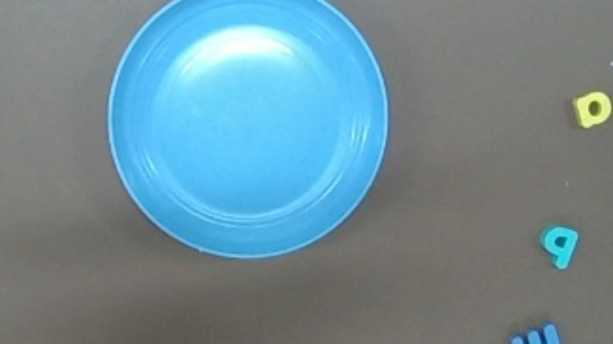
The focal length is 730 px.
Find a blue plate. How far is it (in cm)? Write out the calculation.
Pixel: (249, 102)
Opposite edges: (110, 118), (386, 118)
Size in the image = 386 − 110 = 276 px
True size ≈ 19.7 cm
Depth = focal length × true size / size in the image = 730 × 19.7 / 276 = 52.1 cm
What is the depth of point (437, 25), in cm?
53.4
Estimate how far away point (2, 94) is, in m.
0.53
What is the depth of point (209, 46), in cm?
52.1
